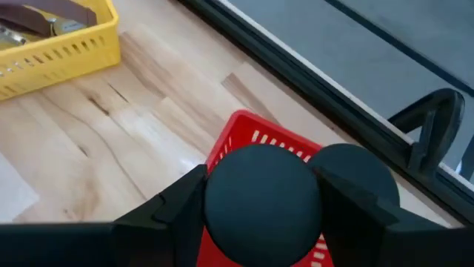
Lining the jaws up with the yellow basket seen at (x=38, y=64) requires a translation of 17.0 cm left and 4.2 cm up.
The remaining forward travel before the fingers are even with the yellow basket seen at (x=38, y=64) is 10.3 cm.
